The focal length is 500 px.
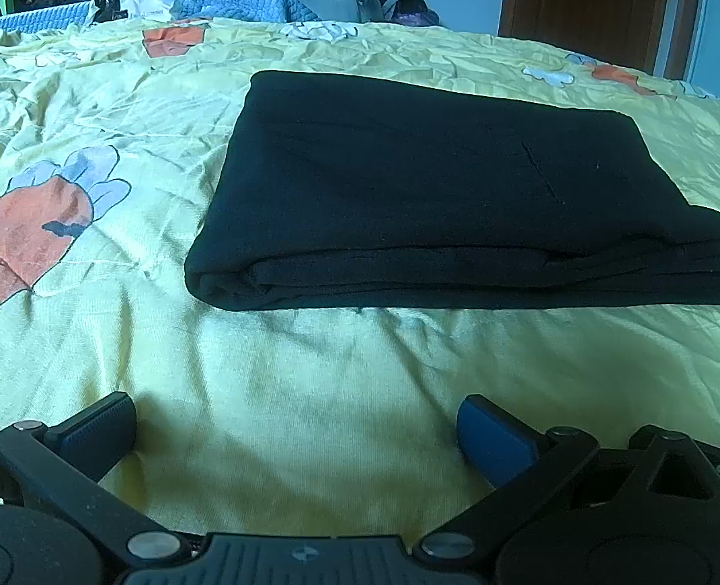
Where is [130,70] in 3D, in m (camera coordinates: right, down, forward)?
(-0.217, -0.216, 0.417)

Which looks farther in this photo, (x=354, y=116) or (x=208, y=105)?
(x=208, y=105)

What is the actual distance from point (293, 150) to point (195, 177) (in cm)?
5.8

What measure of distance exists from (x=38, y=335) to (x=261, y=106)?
0.186 meters

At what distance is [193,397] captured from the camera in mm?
150

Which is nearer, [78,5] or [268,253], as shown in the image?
[268,253]

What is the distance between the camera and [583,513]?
0.224 ft

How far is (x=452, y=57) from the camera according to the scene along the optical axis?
0.516 meters

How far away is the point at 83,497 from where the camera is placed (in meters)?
0.067

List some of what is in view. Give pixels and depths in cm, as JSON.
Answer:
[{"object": "bed", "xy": [40, 154], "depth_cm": 27.2}, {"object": "black pants", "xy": [451, 194], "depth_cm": 20.7}]

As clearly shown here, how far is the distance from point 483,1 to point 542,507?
2682 millimetres

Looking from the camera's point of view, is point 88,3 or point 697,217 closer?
point 697,217

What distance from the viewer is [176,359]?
0.528 ft

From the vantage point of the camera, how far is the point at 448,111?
0.287 metres

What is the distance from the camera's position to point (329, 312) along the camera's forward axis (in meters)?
0.184

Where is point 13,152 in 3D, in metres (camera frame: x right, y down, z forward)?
(-0.232, -0.096, 0.274)

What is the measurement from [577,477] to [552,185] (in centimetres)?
17.6

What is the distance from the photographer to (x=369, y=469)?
0.137m
